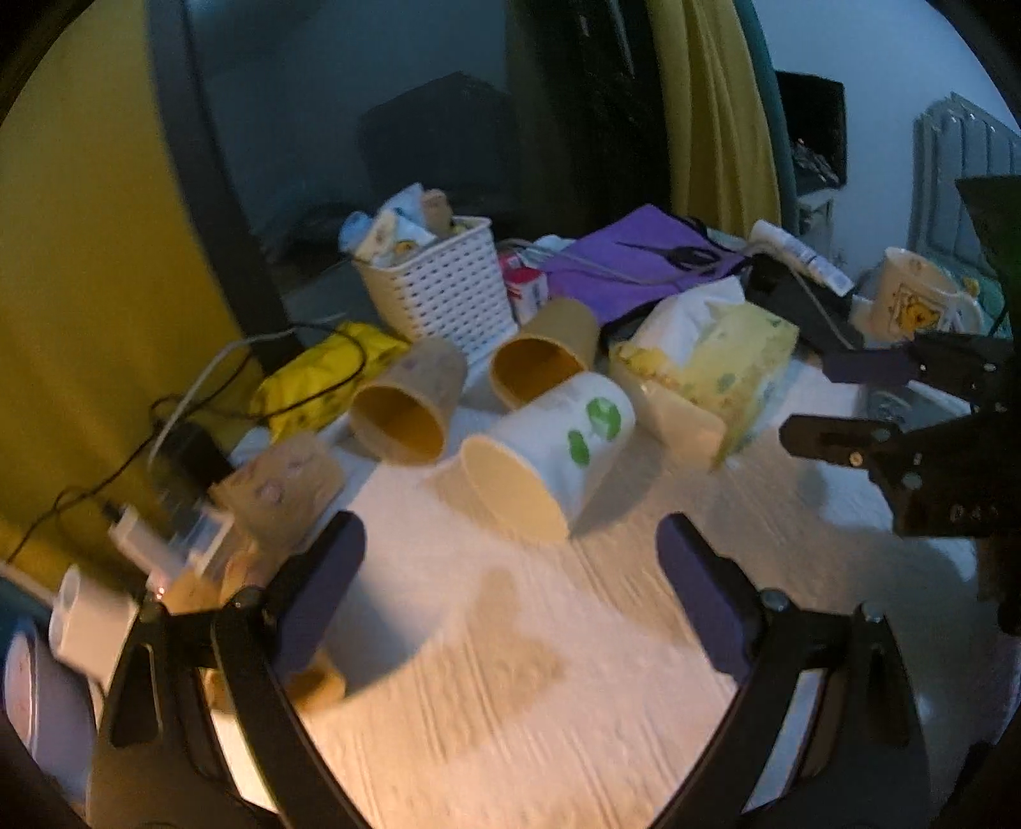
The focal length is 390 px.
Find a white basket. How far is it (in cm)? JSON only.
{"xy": [448, 292], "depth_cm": 30.3}
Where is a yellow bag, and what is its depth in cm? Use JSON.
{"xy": [335, 358], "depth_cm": 28.8}
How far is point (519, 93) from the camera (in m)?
0.651
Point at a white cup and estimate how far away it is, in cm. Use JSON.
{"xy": [536, 467], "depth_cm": 17.0}
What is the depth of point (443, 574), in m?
0.209
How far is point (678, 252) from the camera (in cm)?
35.9
